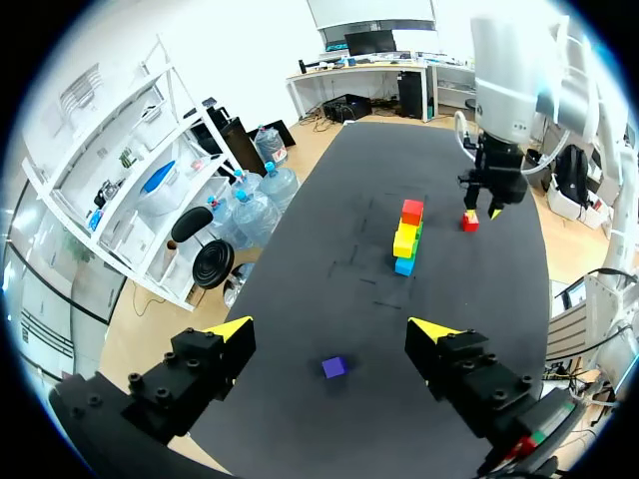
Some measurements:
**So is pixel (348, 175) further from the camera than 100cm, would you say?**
No

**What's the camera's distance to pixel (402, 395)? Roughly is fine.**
26cm

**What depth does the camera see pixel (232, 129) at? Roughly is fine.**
144cm

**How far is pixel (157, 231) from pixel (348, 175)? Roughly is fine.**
127cm

